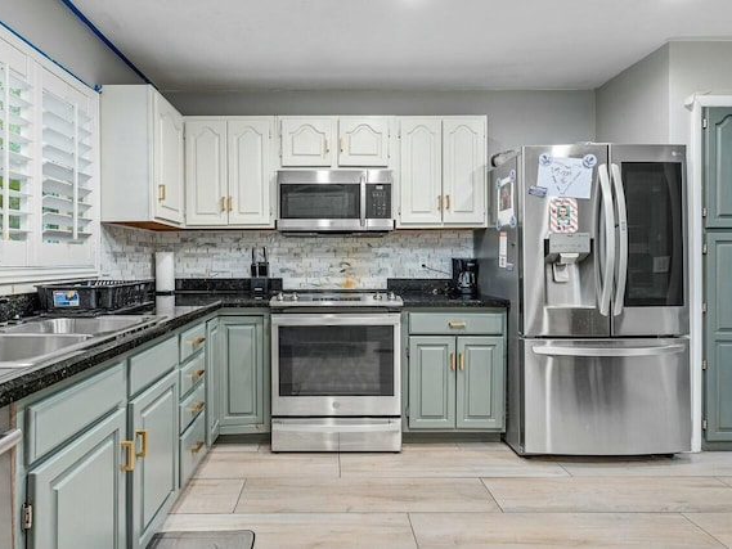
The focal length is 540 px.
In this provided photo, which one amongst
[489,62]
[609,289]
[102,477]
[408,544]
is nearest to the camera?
[102,477]

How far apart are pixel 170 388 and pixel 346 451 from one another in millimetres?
1315

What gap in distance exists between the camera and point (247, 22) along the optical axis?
2.82 m

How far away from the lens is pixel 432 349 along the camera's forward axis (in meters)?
3.30

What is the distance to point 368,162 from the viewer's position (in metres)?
3.60

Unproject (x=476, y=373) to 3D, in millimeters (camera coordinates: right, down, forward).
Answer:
(672, 601, 3295)

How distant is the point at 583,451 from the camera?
9.90ft

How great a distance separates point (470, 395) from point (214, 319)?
1.59 m

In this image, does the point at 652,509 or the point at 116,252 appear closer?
the point at 652,509

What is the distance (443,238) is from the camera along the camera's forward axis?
3.98 meters

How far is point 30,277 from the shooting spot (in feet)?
7.56

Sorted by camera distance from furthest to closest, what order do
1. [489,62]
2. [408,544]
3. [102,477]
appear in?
[489,62] > [408,544] > [102,477]

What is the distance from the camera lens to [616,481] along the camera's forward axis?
2.80 metres

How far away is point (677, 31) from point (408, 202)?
70.6 inches

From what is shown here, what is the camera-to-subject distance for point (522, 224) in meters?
2.99

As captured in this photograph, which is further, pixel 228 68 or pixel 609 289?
pixel 228 68

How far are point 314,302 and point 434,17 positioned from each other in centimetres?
168

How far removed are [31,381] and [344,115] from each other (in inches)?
120

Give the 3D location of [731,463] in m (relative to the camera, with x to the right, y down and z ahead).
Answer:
(2.01, 1.04, 3.00)

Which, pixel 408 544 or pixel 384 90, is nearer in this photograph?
pixel 408 544

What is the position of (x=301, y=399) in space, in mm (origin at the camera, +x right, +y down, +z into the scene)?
(-383, 742, 3220)

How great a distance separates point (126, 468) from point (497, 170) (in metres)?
2.67

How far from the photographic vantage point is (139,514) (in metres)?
1.85
